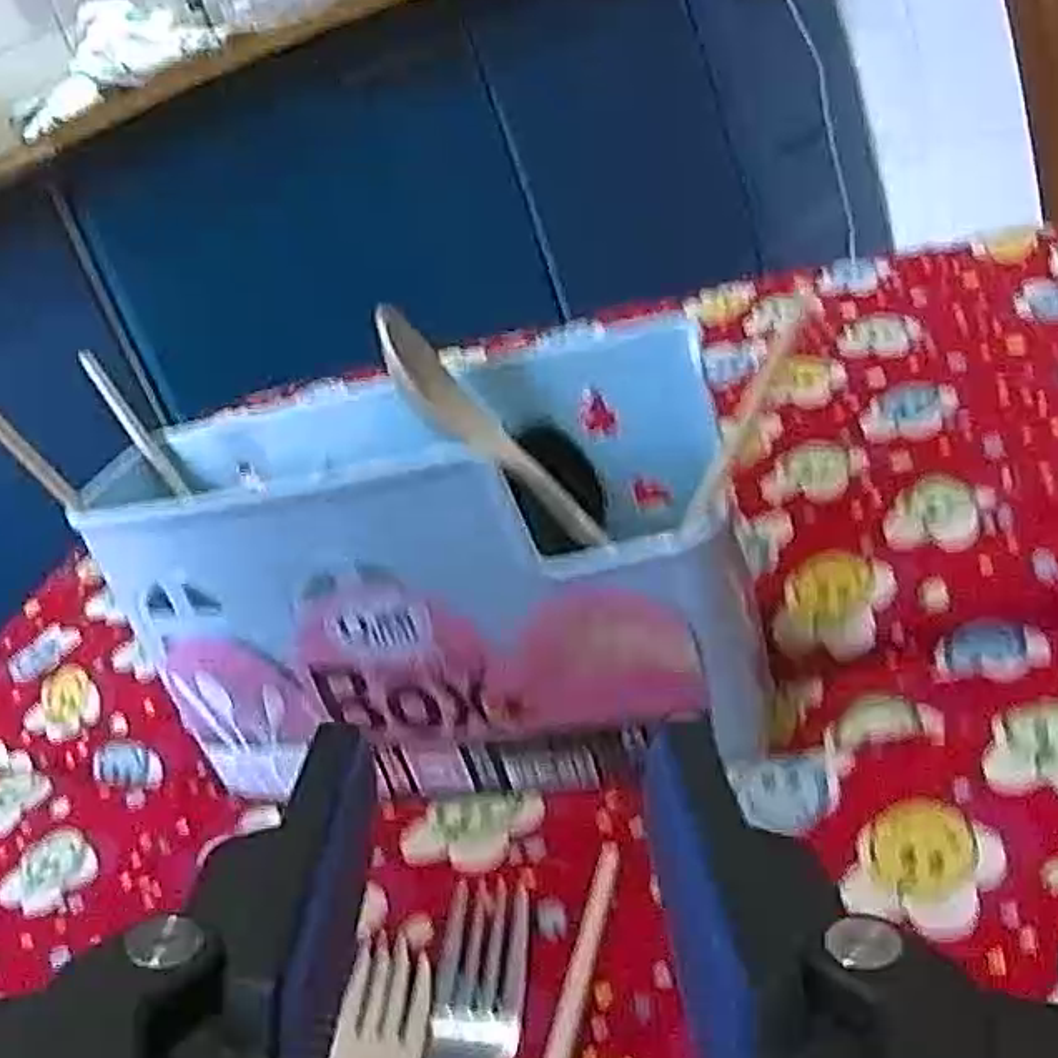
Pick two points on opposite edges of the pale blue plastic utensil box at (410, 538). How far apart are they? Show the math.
Actual span ≈ 12.6 cm
Opposite edges: (378, 382), (463, 790)
Span in pixels = √((463 − 378)² + (790 − 382)²) = 417 px
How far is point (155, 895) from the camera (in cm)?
29.4
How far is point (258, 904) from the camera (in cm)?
8.6
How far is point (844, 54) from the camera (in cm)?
146.7
